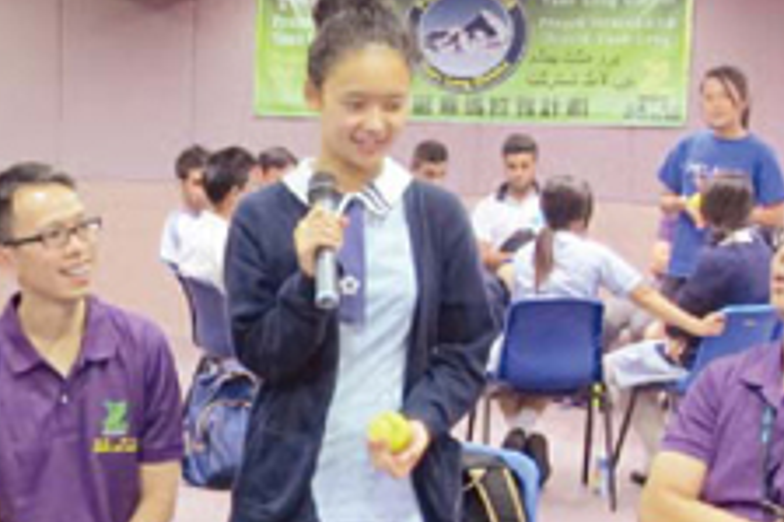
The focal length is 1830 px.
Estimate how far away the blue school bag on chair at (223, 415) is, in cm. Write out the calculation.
Edges: (229, 357), (201, 489)
Real size across the line of sight ≈ 36.1 cm
Apparent size = √((229 − 201)² + (489 − 357)²) = 135 px
Depth = focal length × real size ÷ apparent size = 1830 × 36.1 ÷ 135 = 489.4 cm
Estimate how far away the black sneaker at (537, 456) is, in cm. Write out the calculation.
Edges: (537, 431), (544, 484)
Real size across the line of sight ≈ 19.0 cm
Apparent size = √((544 − 537)² + (484 − 431)²) = 53 px
Depth = focal length × real size ÷ apparent size = 1830 × 19.0 ÷ 53 = 656.0 cm
